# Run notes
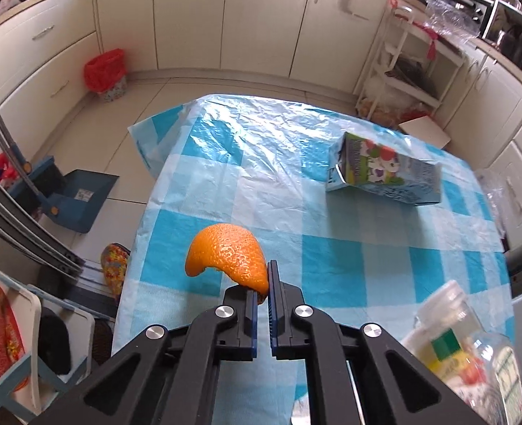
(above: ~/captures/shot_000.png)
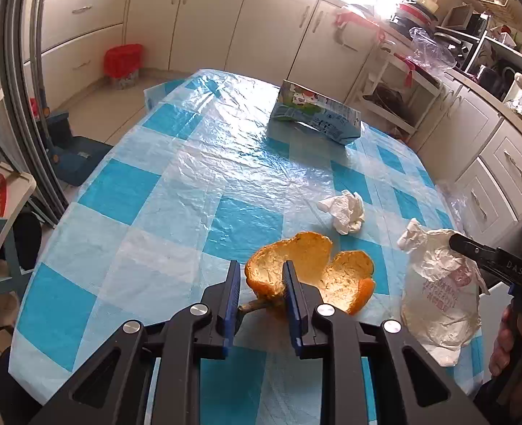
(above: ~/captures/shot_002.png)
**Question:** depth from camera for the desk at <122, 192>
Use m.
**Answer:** 0.155 m.

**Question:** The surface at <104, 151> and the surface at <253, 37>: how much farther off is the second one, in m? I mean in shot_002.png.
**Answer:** 0.247 m.

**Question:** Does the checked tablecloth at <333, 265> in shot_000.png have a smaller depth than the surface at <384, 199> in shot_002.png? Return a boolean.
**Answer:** True

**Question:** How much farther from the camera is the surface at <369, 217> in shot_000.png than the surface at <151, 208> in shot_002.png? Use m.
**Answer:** 0.039 m.

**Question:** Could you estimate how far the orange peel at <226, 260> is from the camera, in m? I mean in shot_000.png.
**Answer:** 0.105 m.

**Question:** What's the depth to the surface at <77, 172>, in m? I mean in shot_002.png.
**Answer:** 0.570 m.

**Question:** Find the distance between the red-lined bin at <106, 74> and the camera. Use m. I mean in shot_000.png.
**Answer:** 0.749 m.

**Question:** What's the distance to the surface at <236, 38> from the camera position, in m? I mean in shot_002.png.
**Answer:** 0.957 m.

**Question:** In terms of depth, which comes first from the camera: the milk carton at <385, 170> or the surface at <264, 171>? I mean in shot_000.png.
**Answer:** The milk carton at <385, 170>.

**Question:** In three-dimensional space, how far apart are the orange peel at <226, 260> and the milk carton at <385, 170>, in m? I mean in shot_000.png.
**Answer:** 0.140 m.

